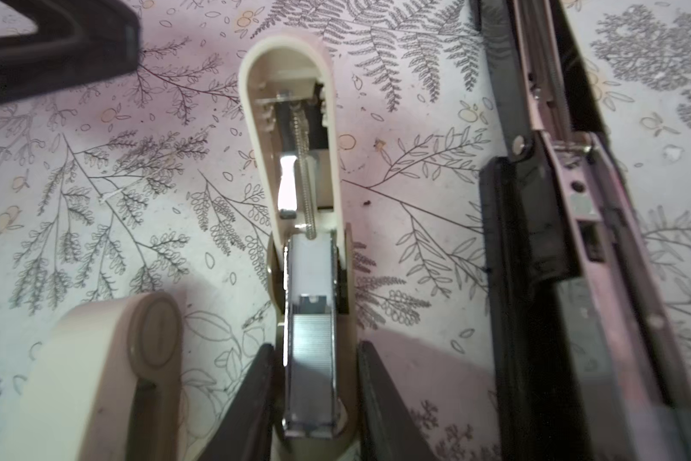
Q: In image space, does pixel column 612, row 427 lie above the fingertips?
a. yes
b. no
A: b.
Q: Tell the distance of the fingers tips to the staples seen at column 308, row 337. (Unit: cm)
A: 1.5 cm
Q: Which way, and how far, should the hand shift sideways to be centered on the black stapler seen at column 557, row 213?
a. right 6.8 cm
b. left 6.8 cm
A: a.
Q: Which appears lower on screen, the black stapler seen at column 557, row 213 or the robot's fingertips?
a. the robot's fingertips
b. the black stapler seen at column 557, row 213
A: a.
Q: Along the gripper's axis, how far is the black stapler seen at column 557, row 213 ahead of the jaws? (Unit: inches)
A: 0.3 in
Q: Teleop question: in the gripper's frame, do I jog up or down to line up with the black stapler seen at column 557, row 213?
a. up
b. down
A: a.
